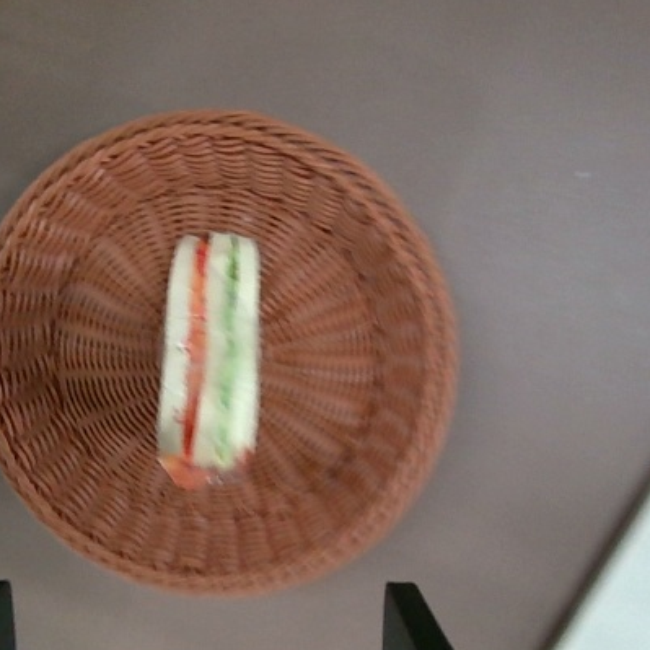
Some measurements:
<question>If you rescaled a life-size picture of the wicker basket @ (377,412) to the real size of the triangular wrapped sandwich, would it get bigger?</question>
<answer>No.</answer>
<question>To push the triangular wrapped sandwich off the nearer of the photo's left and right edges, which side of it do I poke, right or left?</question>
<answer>Right.</answer>
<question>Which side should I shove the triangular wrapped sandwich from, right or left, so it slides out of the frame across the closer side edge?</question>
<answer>Right.</answer>
